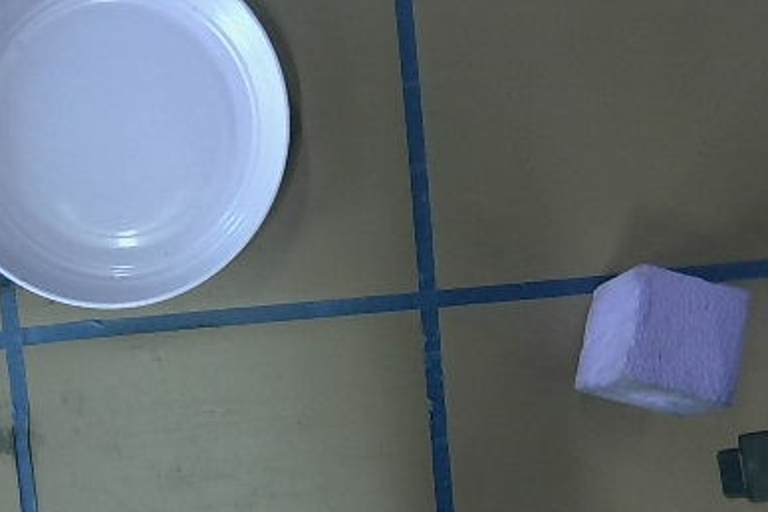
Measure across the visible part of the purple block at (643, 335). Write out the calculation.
True size ≈ 7.6 cm
Endpoints: (589, 325), (738, 355)
Apparent size = √((738 - 589)² + (355 - 325)²) = 152 px
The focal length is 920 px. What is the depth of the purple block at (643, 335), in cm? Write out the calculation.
Distance = focal length · true size / apparent size = 920 · 7.6 / 152 = 46.0 cm
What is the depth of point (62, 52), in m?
0.516
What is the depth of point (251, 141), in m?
0.510
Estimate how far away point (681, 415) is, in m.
0.517
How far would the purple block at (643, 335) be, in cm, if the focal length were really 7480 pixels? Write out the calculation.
Distance = focal length · true size / apparent size = 7480 · 7.6 / 152 = 374.0 cm
